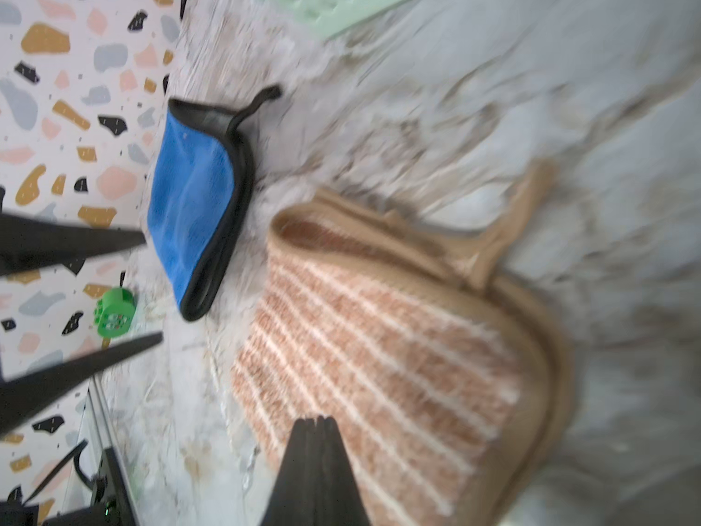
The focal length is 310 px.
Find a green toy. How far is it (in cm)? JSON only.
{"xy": [114, 311], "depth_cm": 42.2}
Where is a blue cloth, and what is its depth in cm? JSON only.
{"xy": [191, 193], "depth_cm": 28.9}
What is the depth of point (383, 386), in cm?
14.0
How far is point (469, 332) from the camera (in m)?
0.117
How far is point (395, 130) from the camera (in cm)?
15.7
